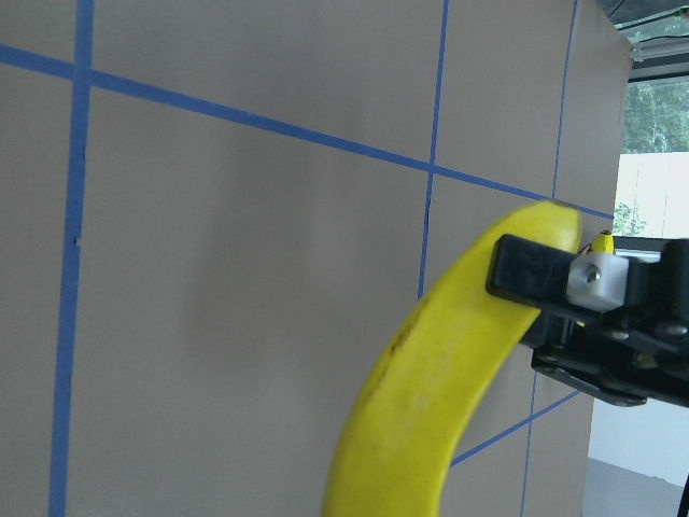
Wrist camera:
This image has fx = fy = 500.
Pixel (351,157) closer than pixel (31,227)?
No.
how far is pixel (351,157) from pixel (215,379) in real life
distance from pixel (215,379) to pixel (351,157) is roughly 24.2 cm
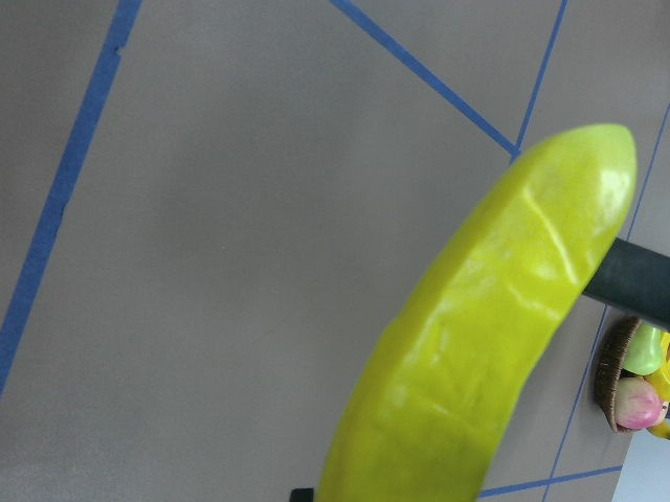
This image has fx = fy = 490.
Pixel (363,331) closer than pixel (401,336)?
No.
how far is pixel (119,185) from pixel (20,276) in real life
distance from pixel (20,276) to pixel (119,185) is roughly 6.7 cm
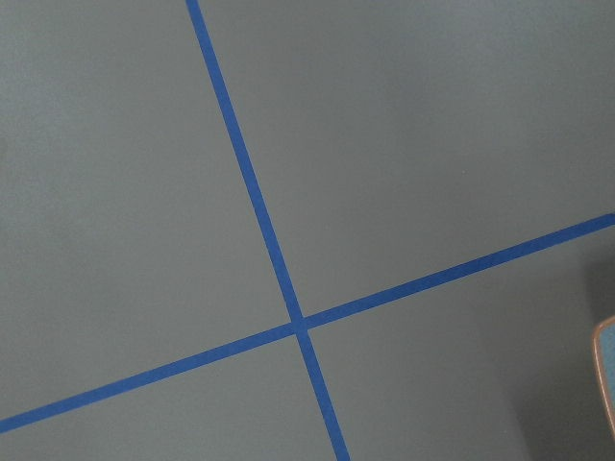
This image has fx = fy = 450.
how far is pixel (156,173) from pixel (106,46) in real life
distance from pixel (106,46) to pixel (156,173) is roughly 12.1 cm
